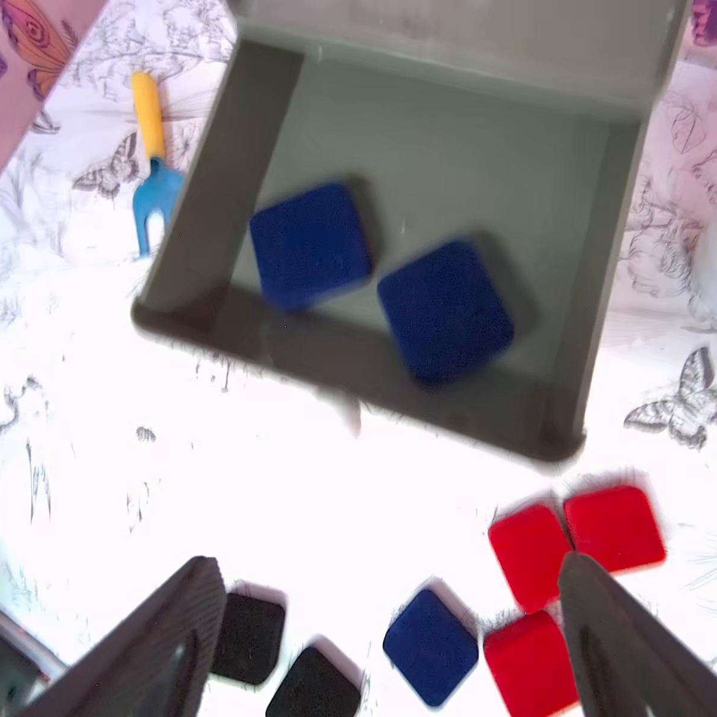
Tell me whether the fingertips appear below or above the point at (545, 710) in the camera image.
In the camera image, the fingertips are above the point at (545, 710).
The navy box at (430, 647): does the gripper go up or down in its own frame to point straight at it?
For pointing at the navy box at (430, 647), the required vertical shift in the end effector's frame is down.
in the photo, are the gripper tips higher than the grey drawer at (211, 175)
No.
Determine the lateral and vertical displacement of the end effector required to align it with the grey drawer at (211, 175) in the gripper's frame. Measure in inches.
Go 3.7 inches to the left and 2.8 inches up.
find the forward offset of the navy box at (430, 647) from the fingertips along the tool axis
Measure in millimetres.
Around 114 millimetres forward.
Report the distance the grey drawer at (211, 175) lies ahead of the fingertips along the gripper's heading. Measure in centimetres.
Around 15.8 centimetres forward.
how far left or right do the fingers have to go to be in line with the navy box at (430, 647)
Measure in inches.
Around 1.1 inches to the right.
